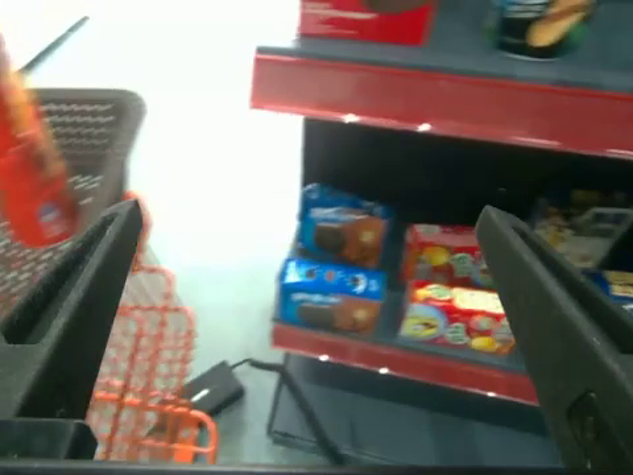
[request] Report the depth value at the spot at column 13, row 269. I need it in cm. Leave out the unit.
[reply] 32.4
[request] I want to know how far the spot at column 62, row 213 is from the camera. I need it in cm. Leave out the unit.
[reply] 32.6
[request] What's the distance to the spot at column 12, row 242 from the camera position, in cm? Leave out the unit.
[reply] 34.3
